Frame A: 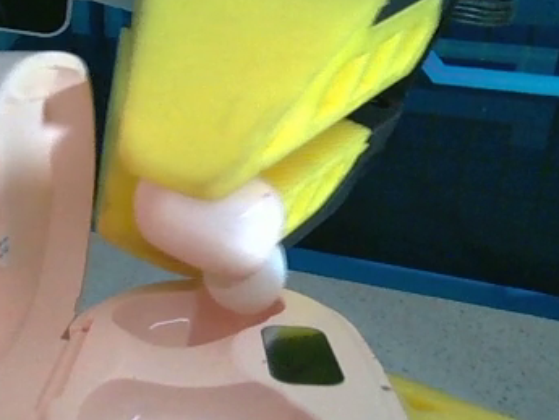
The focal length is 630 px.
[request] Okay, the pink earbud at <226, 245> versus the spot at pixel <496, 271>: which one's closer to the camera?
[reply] Closer: the pink earbud at <226, 245>
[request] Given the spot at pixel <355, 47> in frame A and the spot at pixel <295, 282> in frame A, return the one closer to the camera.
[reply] The spot at pixel <355, 47> in frame A is nearer.
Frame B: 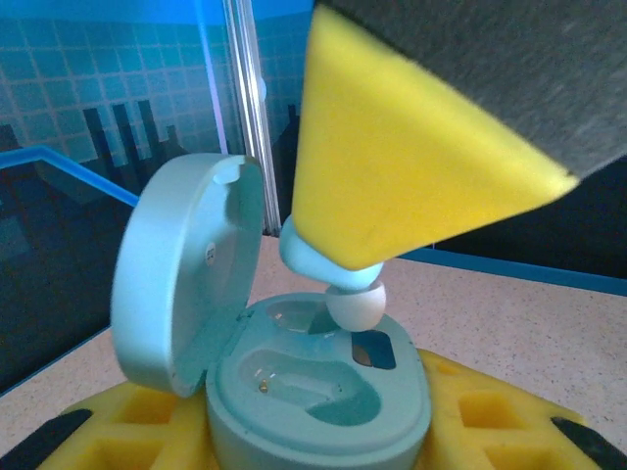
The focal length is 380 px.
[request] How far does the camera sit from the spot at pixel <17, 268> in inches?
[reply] The camera is 18.3 inches from the spot at pixel <17, 268>.
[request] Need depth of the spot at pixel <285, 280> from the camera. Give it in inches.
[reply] Somewhere near 24.7 inches.
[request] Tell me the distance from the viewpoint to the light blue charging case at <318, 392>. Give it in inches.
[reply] I'd estimate 2.6 inches.
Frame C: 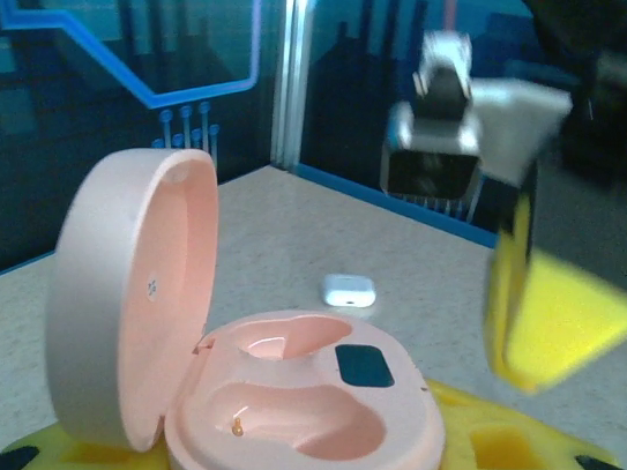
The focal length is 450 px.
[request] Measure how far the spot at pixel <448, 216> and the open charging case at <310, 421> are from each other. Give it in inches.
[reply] About 28.1 inches.
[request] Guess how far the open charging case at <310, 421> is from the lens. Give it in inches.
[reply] 2.5 inches, roughly.
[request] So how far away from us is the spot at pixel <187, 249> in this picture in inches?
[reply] I'd estimate 3.6 inches.
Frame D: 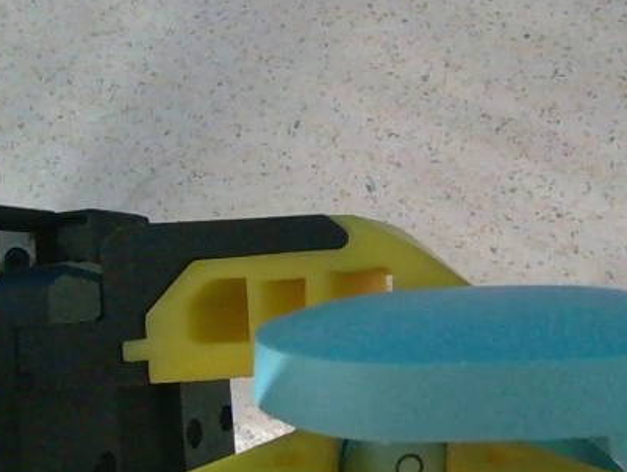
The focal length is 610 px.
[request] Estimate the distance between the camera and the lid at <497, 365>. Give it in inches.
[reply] Depth: 2.4 inches.
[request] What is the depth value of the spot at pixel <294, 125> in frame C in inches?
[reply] 32.8 inches from the camera.
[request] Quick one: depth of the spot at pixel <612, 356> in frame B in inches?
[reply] Looks like 16.2 inches.
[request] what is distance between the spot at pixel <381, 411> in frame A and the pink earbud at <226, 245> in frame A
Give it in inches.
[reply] Somewhere around 1.1 inches.
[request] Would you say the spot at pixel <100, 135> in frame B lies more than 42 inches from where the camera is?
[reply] no
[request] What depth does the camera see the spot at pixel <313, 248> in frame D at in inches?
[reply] I'd estimate 4.1 inches.
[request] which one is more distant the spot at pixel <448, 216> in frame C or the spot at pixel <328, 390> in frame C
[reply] The more distant is the spot at pixel <448, 216> in frame C.
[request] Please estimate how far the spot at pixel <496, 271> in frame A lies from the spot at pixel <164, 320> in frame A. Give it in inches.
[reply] About 25.7 inches apart.
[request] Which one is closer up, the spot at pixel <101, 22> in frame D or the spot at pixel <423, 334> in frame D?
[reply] The spot at pixel <423, 334> in frame D is in front.
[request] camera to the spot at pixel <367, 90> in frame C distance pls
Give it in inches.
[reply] The depth is 29.4 inches.
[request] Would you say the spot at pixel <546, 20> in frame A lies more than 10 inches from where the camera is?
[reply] yes
